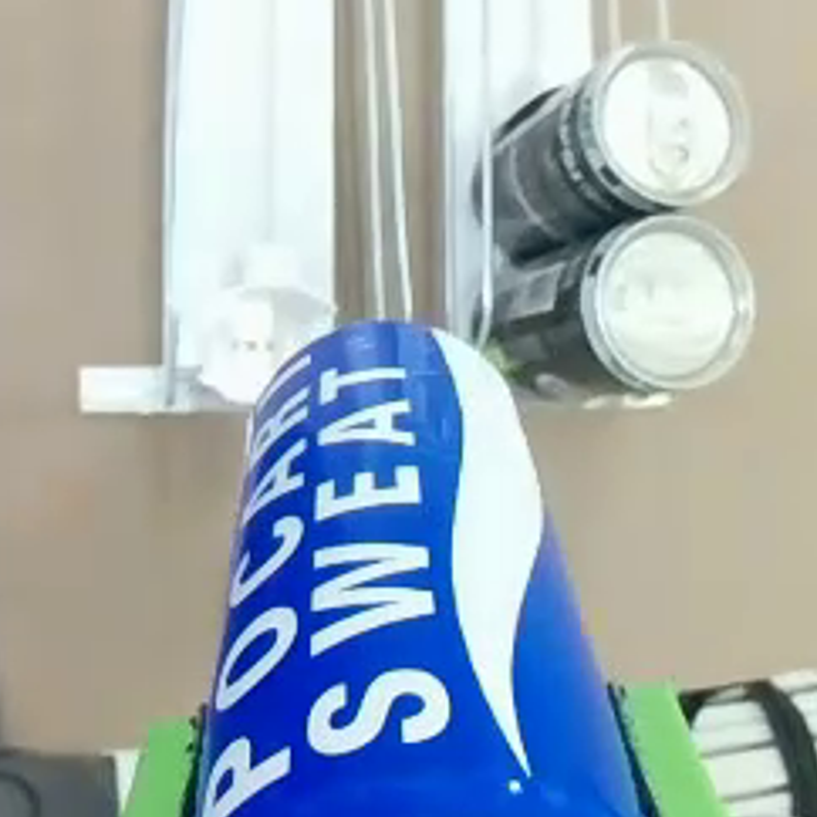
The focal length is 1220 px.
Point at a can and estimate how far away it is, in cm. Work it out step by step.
Pixel: (646, 136)
Edge pixels: (587, 77), (634, 218)
Apparent span = √((634 − 587)² + (218 − 77)²) = 149 px
Real span ≈ 4.7 cm
Depth = focal length × real span / apparent span = 1220 × 4.7 / 149 = 38.5 cm
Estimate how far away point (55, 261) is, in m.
0.470
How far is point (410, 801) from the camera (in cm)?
10.8
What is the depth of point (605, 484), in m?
0.520
